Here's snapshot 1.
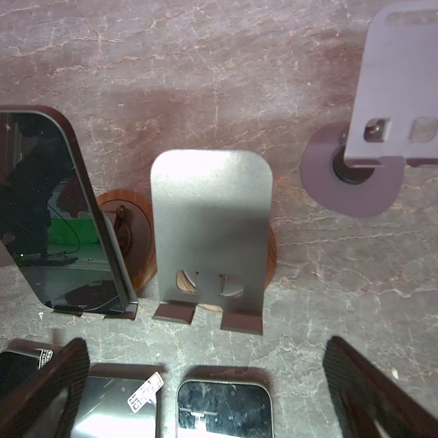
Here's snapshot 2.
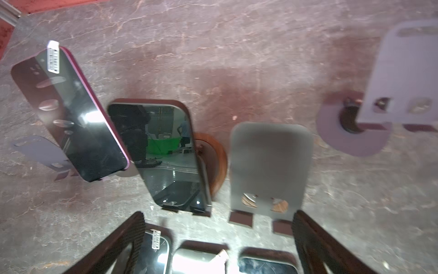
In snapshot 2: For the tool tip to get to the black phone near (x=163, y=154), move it 4.7 cm to the left, 0.6 cm up and 5.8 cm forward.
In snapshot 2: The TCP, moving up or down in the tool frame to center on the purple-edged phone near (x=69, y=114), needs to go 2.5 cm up.
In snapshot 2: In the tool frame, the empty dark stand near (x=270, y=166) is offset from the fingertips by 5.0 cm to the right, 0.1 cm up and 4.8 cm forward.
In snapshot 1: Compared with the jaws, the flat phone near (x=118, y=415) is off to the left.
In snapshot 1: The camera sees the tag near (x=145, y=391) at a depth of 19.0 cm.
